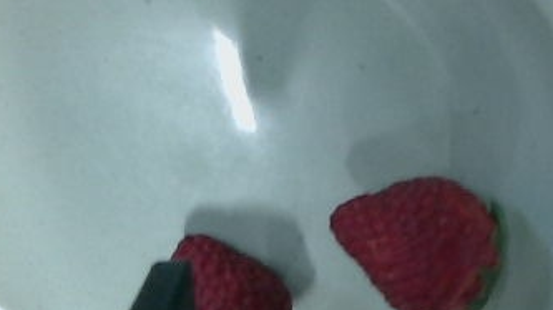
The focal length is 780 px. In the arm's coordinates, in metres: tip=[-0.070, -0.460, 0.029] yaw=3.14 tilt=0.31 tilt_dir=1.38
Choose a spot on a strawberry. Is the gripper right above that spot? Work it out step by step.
Strawberry: at (420, 237)
Where the gripper would land: (396, 269)
Error right in the image ≈ 0.005 m
Error up in the image ≈ 0.006 m
Image right, in the arm's axes = (cos(yaw), sin(yaw)) = (cos(3.14), sin(3.14)) = (-1.000, 0.002)
Image up, in the arm's axes = (-sin(yaw), cos(yaw)) = (-0.002, -1.000)
Move = error right · image right + error up · image up = 0.005 · (-1.000, 0.002) + 0.006 · (-0.002, -1.000) = (-0.005, -0.006) m
New position = tip + move = (-0.070, -0.460) + (-0.005, -0.006) = (-0.075, -0.466) m
Distance to move = √((-0.005)² + (-0.006)²) = 0.008 m
Lined up (within 0.02 m)? 0.008 < 0.02, so yes
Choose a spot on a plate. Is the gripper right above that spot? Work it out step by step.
Plate: at (130, 2)
Where the gripper would land: (396, 269)
Error right in the image ≈ -0.055 m
Error up in the image ≈ 0.054 m
Image right, in the arm's axes = (cos(yaw), sin(yaw)) = (cos(3.14), sin(3.14)) = (-1.000, 0.002)
Image up, in the arm's axes = (-sin(yaw), cos(yaw)) = (-0.002, -1.000)
Move = error right · image right + error up · image up = -0.055 · (-1.000, 0.002) + 0.054 · (-0.002, -1.000) = (0.055, -0.054) m
New position = tip + move = (-0.070, -0.460) + (0.055, -0.054) = (-0.015, -0.514) m
Distance to move = √(0.055² + (-0.054)²) = 0.077 m
Lined up (within 0.02 m)? 0.077 ≥ 0.02, so no
